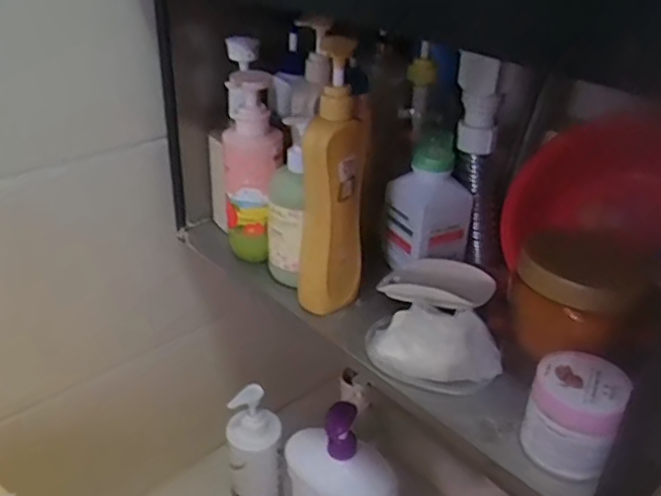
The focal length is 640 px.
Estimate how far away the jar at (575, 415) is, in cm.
49.2
